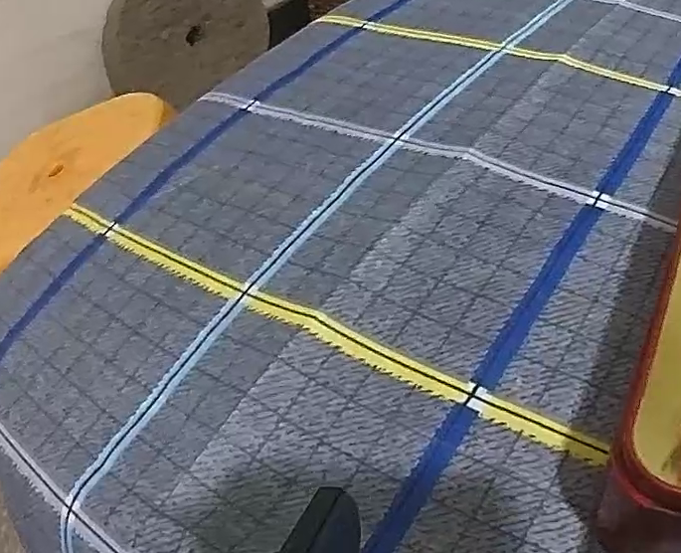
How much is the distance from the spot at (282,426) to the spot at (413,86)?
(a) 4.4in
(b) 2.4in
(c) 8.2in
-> (c) 8.2in
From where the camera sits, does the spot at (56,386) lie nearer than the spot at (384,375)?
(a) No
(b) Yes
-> (a) No
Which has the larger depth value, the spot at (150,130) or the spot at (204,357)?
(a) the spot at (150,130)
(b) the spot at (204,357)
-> (a) the spot at (150,130)
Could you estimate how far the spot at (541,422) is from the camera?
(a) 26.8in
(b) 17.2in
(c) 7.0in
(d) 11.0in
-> (c) 7.0in
